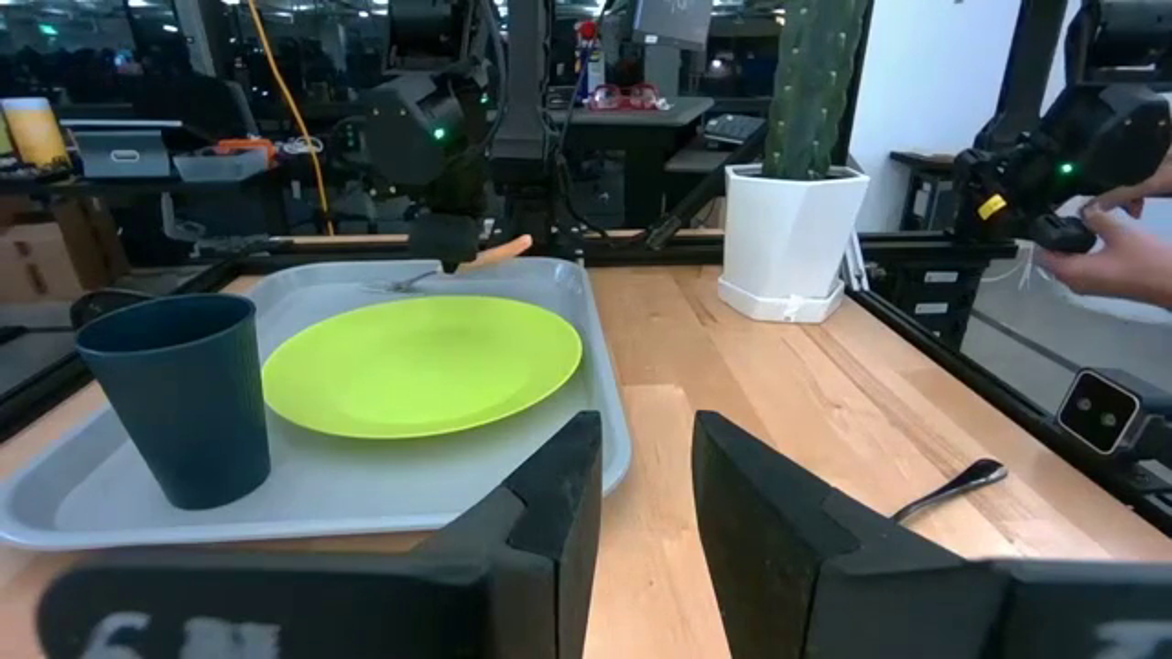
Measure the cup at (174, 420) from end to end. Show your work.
Real span: about 11.8 cm
Edge pixels: (163, 299), (183, 507)
Apparent span = sqrt((183 - 163)^2 + (507 - 299)^2) = 209 px
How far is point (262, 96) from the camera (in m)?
2.984
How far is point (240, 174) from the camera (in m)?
1.822
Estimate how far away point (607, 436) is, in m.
0.377
